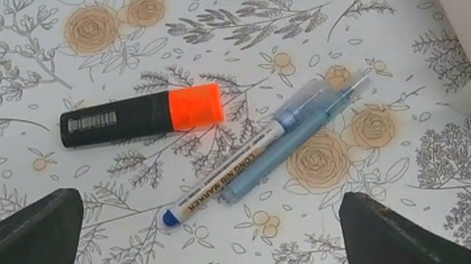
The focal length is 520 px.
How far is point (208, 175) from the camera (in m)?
0.313
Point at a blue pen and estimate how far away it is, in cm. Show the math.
Pixel: (327, 106)
Edge pixels: (223, 197), (365, 73)
Size in pixels = √((365 − 223)² + (197 − 73)²) = 189 px
Actual size ≈ 12.2 cm
Depth = focal length × actual size / size in pixels = 520 × 12.2 / 189 = 33.6 cm
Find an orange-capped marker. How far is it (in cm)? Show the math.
Pixel: (174, 110)
Edge pixels: (61, 130), (219, 103)
Size in pixels = √((219 − 61)² + (130 − 103)²) = 160 px
Actual size ≈ 10.3 cm
Depth = focal length × actual size / size in pixels = 520 × 10.3 / 160 = 33.5 cm
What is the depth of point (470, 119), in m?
0.320
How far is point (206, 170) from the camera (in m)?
0.325
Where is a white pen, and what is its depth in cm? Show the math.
Pixel: (291, 115)
Edge pixels: (168, 226), (327, 82)
Size in pixels = √((327 − 168)² + (226 − 82)²) = 215 px
Actual size ≈ 13.4 cm
Depth = focal length × actual size / size in pixels = 520 × 13.4 / 215 = 32.4 cm
